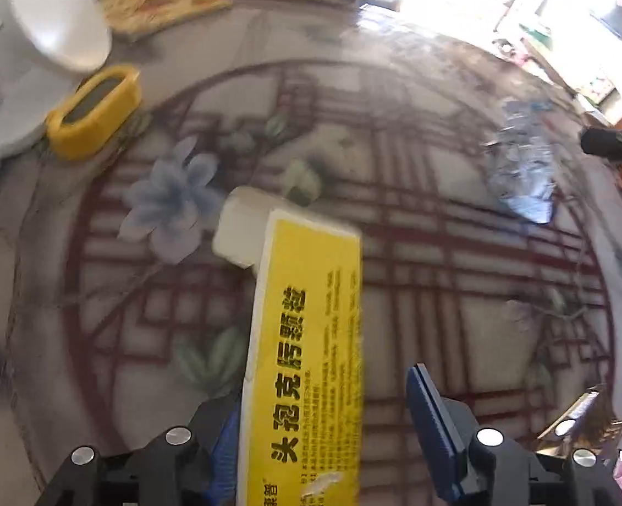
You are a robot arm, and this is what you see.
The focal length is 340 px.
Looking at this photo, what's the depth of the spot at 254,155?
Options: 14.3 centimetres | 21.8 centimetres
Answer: 21.8 centimetres
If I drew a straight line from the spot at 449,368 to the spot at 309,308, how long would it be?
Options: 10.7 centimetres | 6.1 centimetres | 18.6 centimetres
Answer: 10.7 centimetres
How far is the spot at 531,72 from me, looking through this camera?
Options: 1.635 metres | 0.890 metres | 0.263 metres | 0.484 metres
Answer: 0.484 metres
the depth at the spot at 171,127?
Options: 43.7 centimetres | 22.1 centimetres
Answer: 22.1 centimetres
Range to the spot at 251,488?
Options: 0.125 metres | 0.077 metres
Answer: 0.077 metres
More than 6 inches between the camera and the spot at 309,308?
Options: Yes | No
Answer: No
